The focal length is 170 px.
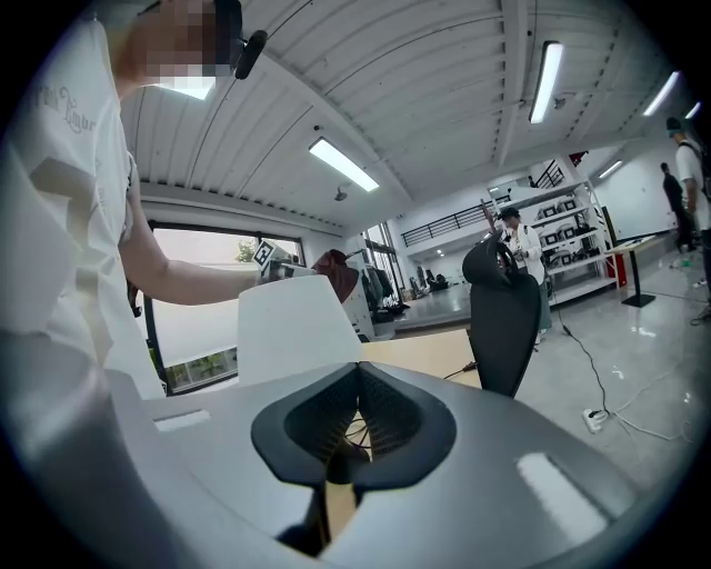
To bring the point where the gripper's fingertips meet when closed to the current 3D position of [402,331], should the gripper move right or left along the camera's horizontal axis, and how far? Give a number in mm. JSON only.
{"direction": "right", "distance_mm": 909}

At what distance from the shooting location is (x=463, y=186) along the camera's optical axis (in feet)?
8.849

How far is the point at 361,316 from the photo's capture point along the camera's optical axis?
126.75 inches

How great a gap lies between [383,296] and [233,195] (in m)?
3.744

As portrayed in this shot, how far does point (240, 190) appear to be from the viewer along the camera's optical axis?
6.175 feet

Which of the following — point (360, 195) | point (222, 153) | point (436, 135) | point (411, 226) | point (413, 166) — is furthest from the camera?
point (411, 226)

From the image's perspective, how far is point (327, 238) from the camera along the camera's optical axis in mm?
3662

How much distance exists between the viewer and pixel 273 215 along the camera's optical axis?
8.204 ft

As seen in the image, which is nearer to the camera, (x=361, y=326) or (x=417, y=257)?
(x=361, y=326)

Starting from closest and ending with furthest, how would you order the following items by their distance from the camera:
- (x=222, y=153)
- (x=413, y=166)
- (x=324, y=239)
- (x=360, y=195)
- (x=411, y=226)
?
(x=222, y=153) → (x=413, y=166) → (x=360, y=195) → (x=324, y=239) → (x=411, y=226)

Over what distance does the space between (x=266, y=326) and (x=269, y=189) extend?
8.643 feet

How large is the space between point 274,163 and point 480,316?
2.440 meters

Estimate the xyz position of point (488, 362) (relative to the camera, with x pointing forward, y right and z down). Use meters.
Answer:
(0.401, 0.395, 0.253)

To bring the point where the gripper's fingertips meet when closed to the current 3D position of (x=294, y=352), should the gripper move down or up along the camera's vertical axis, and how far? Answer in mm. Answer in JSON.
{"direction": "down", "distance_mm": 30}

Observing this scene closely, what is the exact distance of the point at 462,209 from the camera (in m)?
4.139

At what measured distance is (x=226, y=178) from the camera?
5.178 feet

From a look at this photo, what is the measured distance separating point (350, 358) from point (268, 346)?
102 millimetres

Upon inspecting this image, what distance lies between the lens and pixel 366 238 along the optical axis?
4911 millimetres

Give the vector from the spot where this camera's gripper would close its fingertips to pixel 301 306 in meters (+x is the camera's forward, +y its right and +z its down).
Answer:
(0.093, -0.063, -0.020)

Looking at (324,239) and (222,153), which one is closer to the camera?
(222,153)

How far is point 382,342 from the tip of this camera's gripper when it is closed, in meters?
0.971

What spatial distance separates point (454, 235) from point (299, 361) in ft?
17.257

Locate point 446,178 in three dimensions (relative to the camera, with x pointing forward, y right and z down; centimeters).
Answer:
(280.2, 174.9, -201.9)

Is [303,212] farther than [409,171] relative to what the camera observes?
Yes

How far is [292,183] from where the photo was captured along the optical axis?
7.066 ft

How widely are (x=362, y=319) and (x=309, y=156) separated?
2.822m

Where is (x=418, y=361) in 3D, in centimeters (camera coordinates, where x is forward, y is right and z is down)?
(61.1, 24.2, 33.0)
